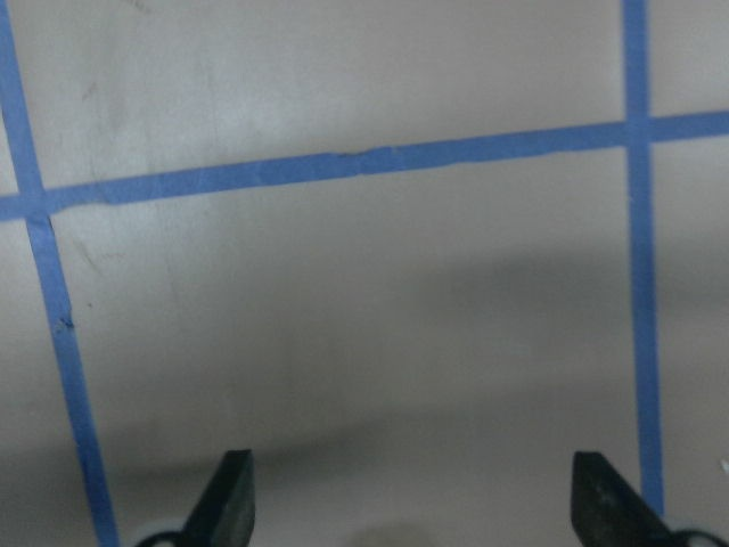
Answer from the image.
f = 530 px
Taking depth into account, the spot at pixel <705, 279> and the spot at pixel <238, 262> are 19.4 cm apart.
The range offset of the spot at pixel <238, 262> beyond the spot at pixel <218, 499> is 9.8 cm.
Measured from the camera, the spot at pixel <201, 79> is 20.7 cm away.
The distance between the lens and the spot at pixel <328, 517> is 23.2 cm.
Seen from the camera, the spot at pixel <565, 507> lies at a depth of 23.2 cm.
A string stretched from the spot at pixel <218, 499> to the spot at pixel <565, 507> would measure 17.4 cm.
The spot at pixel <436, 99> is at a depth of 20.8 cm.
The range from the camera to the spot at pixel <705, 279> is 21.9 cm.
